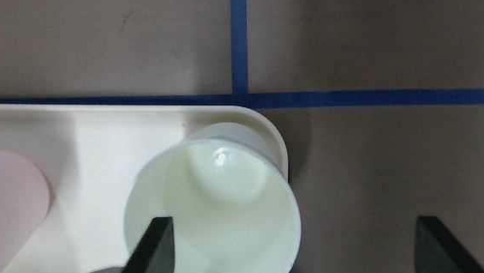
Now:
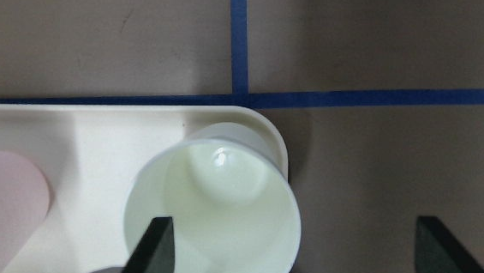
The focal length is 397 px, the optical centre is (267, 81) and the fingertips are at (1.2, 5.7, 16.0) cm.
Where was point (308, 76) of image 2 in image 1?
[308, 76]
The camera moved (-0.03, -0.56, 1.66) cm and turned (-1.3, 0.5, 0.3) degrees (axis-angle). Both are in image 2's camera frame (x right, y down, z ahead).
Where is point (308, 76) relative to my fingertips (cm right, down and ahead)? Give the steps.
In image 1: (308, 76)
Lens distortion: small
Without the rotation = (308, 76) rotated by (1.3, -0.5, -0.3) degrees = (304, 67)
Parallax in y = 67 - 76 = -9 px, too small to triangulate
Estimated depth ≈ 22.8 cm
Right of the camera = (x - centre x) × depth / focal length = (308 - 267) × 22.8 / 397 = 2.4 cm
Down from the camera = (y - centre y) × depth / focal length = (76 - 81) × 22.8 / 397 = -0.3 cm
From the fingertips = (right, down, depth) - fingertips = (2.4, -0.3, 22.8) - (1.2, 5.7, 16.0) = (1.2, -6.0, 6.8) cm
Would the fingertips close on that exact spot? no
